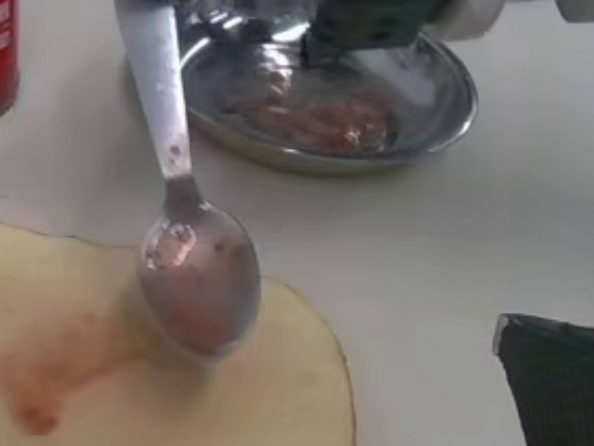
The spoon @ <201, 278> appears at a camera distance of 0.197m.
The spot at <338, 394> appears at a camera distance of 0.227m.
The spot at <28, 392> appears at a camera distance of 0.201m.
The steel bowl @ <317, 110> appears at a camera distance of 0.346m.
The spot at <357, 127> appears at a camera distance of 0.341m.
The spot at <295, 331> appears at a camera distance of 0.240m.
